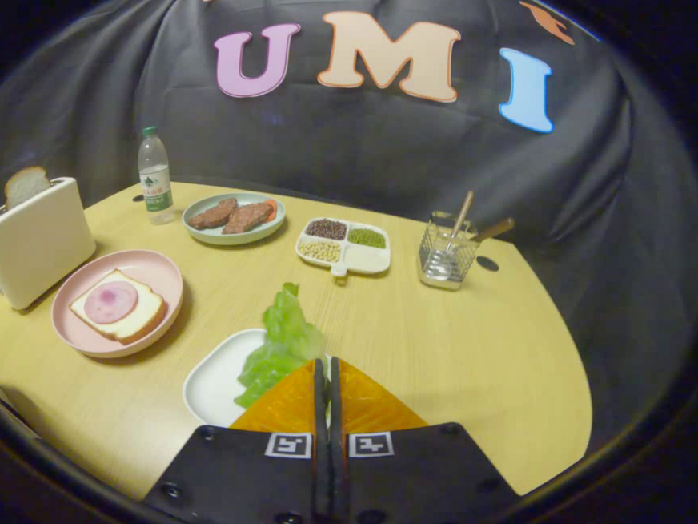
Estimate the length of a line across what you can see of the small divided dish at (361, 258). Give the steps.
Actual size ≈ 16.9 cm
Edge pixels: (297, 239), (389, 257)
Apparent size = √((389 − 297)² + (257 − 239)²) = 94 px
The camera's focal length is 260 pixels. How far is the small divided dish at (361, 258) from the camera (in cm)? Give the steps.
Distance from the camera = focal length × actual size / apparent size = 260 × 16.9 / 94 = 46.7 cm
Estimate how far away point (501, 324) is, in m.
0.34
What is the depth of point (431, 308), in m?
0.36
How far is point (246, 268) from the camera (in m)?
0.41
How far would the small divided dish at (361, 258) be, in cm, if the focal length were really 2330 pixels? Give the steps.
Distance from the camera = focal length × actual size / apparent size = 2330 × 16.9 / 94 = 418.9 cm
